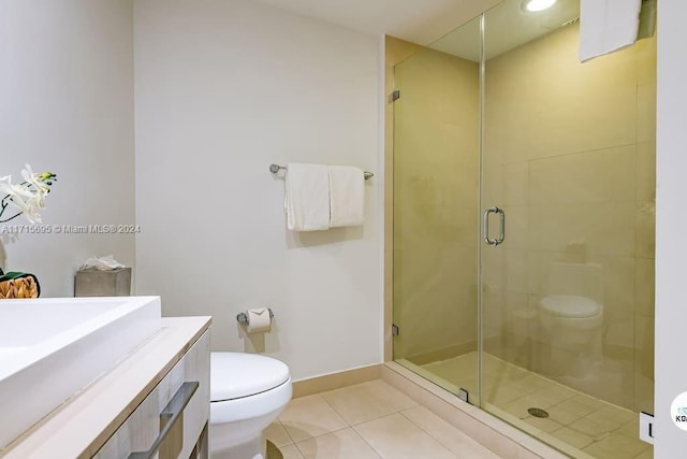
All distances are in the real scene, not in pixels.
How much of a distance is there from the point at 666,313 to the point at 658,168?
45cm

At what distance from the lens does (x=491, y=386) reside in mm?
1978

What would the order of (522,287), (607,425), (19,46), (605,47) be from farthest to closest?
(522,287) > (607,425) > (605,47) > (19,46)

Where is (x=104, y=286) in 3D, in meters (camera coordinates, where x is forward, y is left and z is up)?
(1.21, 0.82, -0.20)

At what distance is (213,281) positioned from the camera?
72.7 inches

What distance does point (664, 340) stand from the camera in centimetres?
109

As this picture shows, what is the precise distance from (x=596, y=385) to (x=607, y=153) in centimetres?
122

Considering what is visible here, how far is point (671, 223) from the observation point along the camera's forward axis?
1.07m

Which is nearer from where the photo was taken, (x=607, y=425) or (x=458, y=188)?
(x=607, y=425)

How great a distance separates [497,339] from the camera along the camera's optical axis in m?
2.26

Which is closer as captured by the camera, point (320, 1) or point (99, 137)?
point (99, 137)

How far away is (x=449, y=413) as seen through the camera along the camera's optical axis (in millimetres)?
1818

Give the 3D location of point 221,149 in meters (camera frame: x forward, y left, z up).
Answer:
(1.86, 0.64, 0.42)

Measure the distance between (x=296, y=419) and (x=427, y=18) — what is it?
2386 mm

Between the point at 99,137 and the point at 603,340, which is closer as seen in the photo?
the point at 99,137

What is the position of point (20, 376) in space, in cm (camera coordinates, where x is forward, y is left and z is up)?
(41, 38, -17)

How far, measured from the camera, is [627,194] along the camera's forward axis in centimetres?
171

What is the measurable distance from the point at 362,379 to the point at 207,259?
1237 millimetres

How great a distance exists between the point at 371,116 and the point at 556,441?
196 centimetres

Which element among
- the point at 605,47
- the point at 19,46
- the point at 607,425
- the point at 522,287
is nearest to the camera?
the point at 19,46

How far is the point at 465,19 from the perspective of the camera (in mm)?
2156

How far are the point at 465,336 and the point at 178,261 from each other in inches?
67.8

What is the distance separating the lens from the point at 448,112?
2293mm
